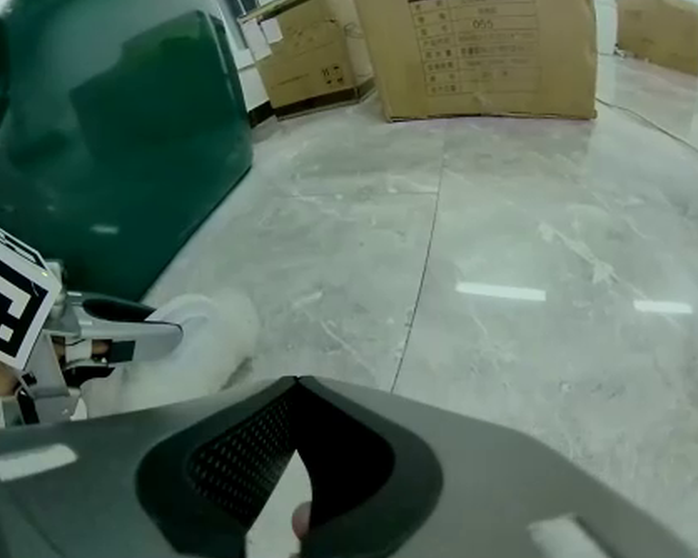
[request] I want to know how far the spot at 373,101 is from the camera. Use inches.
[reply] It's 34.5 in away.
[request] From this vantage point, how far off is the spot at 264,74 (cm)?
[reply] 90.2 cm or so.
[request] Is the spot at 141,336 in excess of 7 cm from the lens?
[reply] Yep
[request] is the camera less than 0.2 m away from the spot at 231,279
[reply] Nope
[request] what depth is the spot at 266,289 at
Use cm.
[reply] 31.8 cm from the camera.
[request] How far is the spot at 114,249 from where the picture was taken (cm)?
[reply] Roughly 29.6 cm.
